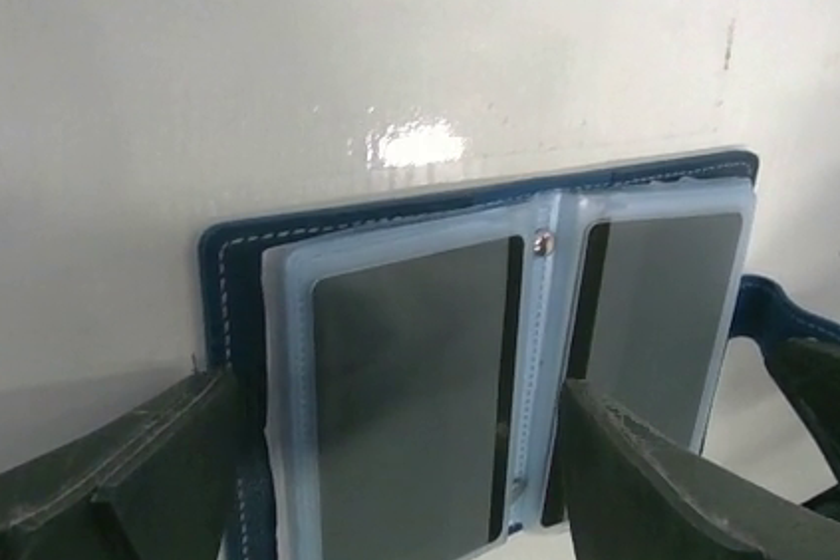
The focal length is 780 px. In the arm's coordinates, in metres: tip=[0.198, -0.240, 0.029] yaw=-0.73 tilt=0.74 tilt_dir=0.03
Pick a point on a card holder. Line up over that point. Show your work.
Card holder: pixel (396, 334)
Spot straight below the gripper: (361, 360)
Offset right in the picture ≈ 0.008 m
Offset up in the picture ≈ 0.003 m
Picture right, in the arm's axes = (cos(yaw), sin(yaw)) = (cos(-0.73), sin(-0.73)) = (0.745, -0.667)
Picture up, in the arm's axes = (-sin(yaw), cos(yaw)) = (0.667, 0.745)
Move = offset right · picture right + offset up · picture up = 0.008 · (0.745, -0.667) + 0.003 · (0.667, 0.745) = (0.008, -0.003) m
Goal = tip + move = (0.198, -0.240) + (0.008, -0.003) = (0.206, -0.243) m
Length of the move = √(0.008² + (-0.003)²) = 0.009 m
Lined up to begin with (within 0.02 m)? 0.009 < 0.02, so yes
